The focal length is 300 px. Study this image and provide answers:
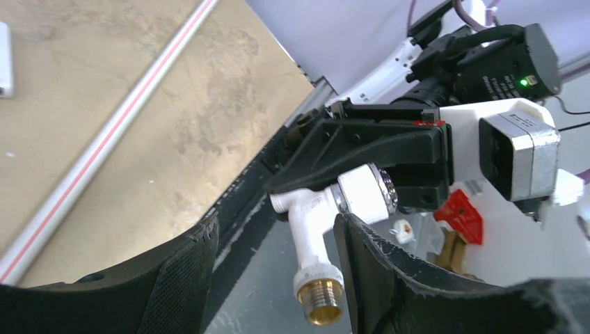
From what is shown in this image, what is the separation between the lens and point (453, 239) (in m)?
2.62

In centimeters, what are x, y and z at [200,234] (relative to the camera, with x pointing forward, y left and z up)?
(11.0, 3.6, -2.4)

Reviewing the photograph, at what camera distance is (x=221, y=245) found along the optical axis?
50.2cm

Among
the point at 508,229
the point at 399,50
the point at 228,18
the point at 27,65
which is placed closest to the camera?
the point at 27,65

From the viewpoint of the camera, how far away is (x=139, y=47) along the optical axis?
0.53 meters

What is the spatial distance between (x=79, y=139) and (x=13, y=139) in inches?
2.65

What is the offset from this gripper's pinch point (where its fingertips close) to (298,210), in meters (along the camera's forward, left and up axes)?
(0.049, -0.007, -0.002)

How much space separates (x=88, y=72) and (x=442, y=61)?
0.50 m

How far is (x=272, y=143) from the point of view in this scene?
0.66 meters

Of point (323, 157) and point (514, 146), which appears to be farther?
point (323, 157)

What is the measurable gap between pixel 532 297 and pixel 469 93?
0.25 metres

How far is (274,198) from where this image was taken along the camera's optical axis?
22.3cm

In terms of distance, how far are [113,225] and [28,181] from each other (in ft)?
0.36

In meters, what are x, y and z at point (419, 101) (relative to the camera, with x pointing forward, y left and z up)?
(0.250, -0.101, 0.057)

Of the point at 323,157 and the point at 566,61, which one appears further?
the point at 566,61

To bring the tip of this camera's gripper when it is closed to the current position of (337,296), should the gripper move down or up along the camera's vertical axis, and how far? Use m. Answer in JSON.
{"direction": "down", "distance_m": 0.039}

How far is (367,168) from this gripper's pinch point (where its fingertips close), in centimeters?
7.5

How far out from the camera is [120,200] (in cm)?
42.9

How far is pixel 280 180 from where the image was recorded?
224 millimetres

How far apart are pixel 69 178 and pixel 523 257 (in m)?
3.00

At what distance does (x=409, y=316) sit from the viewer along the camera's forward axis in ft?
0.21

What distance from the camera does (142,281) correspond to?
69mm

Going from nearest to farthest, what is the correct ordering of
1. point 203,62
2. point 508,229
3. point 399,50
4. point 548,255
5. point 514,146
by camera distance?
point 514,146
point 399,50
point 203,62
point 548,255
point 508,229

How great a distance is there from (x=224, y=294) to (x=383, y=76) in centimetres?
46.4

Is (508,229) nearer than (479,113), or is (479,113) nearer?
(479,113)

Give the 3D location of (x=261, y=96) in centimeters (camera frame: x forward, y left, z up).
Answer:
(69.2, 8.8, 17.0)

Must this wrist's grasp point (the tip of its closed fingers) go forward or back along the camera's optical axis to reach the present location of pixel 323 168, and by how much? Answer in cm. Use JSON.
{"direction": "forward", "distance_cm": 6.5}
